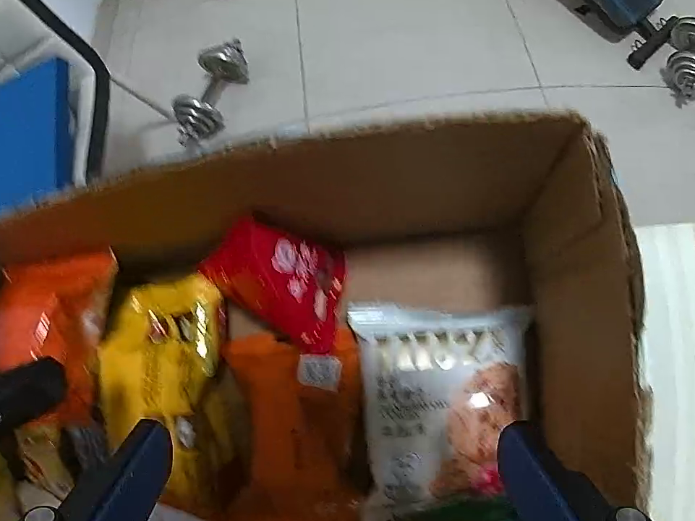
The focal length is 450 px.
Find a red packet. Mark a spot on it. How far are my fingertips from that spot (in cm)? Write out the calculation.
Where the fingertips would meet: pixel (340, 422), depth ≈ 12.9 cm
Red packet: pixel (285, 282), depth ≈ 17.6 cm
Ahead = object depth − fingertip depth = 17.6 − 12.9 = 4.7 cm
Right of the fingertips ≈ -2.1 cm
Down from the fingertips ≈ -4.3 cm
Total distance = √(ahead² + right² + down²) = √(4.7² + (-2.1)² + (-4.3)²) = 6.7 cm
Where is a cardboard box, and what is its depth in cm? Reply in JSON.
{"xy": [581, 274], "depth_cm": 12.6}
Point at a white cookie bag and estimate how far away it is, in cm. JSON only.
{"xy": [445, 391], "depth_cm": 17.6}
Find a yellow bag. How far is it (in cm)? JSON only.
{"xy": [163, 352], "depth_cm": 19.9}
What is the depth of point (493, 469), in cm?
16.9
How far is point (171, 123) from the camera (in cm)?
110.0
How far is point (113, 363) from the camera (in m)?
0.198
